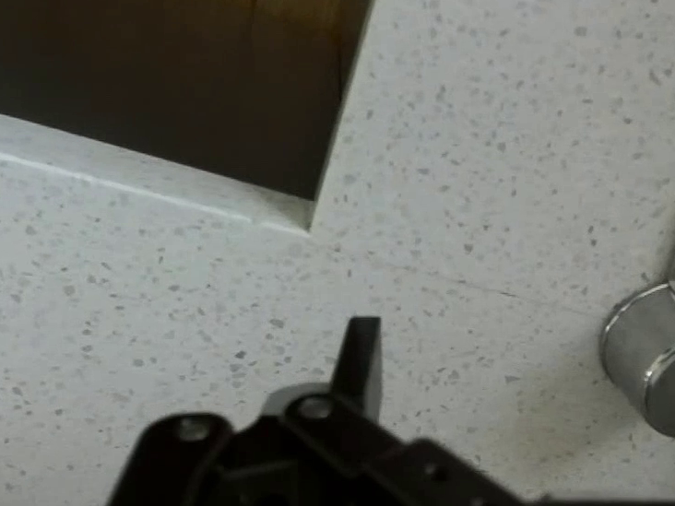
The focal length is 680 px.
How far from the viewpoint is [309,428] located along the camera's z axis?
0.359 feet

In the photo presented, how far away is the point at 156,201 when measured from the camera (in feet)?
0.75

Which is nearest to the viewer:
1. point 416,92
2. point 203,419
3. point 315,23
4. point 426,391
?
point 203,419

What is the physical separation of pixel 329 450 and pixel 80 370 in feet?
0.58

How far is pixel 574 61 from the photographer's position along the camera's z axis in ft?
0.69

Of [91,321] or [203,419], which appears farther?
[91,321]

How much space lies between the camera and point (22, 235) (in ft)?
0.77

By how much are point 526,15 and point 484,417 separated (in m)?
0.15

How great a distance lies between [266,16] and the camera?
3.426ft

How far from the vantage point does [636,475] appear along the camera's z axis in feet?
0.92

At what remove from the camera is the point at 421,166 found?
22.5cm

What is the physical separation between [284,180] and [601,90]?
116 mm

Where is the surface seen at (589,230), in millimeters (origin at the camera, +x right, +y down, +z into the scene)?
(91, -8, 234)

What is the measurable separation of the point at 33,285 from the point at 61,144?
4.8cm

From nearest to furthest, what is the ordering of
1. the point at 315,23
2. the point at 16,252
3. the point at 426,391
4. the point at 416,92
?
1. the point at 416,92
2. the point at 16,252
3. the point at 426,391
4. the point at 315,23

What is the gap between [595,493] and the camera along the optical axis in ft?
0.93

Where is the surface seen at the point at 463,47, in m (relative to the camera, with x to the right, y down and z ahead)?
(0.039, -0.064, 0.210)

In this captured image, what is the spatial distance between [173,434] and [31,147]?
0.16 meters

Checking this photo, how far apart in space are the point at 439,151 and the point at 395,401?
100 mm

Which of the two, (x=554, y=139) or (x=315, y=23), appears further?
(x=315, y=23)

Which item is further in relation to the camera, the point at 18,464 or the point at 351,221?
the point at 18,464

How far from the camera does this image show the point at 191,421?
0.361 feet

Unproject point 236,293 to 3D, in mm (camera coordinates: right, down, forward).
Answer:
(-34, 14, 243)
